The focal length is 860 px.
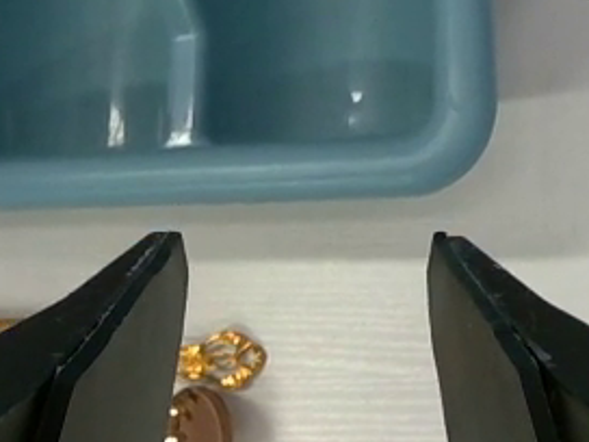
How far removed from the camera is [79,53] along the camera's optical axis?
43.1 cm

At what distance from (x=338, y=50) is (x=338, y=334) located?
4.93 inches

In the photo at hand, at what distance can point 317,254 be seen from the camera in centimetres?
38.3

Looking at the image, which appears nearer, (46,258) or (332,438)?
(332,438)

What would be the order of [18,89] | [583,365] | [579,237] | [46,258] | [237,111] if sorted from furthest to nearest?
1. [46,258]
2. [18,89]
3. [237,111]
4. [579,237]
5. [583,365]

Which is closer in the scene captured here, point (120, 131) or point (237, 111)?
point (237, 111)

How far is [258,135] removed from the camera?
38.1 centimetres

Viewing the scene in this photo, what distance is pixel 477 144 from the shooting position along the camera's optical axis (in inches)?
10.52

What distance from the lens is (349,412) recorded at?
37.3cm

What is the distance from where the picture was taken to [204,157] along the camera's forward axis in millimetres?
306

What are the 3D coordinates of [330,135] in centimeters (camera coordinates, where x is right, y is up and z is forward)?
(1.6, 3.8, 37.8)

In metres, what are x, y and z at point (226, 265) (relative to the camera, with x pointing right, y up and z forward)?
(-0.031, -0.020, 0.402)

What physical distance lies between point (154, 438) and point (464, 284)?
0.050 metres

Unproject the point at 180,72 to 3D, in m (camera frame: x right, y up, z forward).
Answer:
(-0.048, 0.063, 0.357)

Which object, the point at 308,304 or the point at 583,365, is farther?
the point at 308,304

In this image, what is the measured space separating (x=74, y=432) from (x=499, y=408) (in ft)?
0.147

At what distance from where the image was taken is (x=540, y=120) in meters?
0.347

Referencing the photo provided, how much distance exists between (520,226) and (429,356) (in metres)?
0.066

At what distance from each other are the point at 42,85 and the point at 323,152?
201mm

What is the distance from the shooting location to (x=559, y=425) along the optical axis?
0.245 ft

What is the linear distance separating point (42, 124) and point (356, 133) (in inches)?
6.36

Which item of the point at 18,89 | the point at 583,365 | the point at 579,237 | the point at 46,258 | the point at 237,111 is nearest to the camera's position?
the point at 583,365

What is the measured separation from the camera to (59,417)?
8.2 cm
